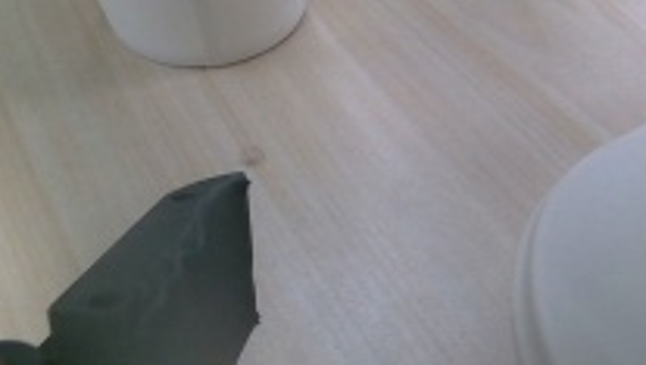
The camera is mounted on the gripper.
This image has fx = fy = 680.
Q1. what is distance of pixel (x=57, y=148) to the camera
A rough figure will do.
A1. 16cm or so.

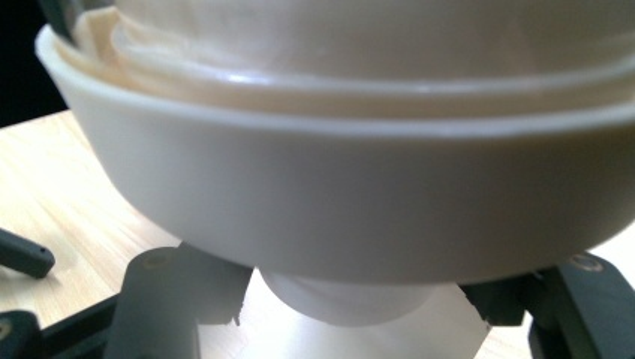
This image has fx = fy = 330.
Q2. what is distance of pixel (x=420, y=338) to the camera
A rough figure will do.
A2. 17cm or so.

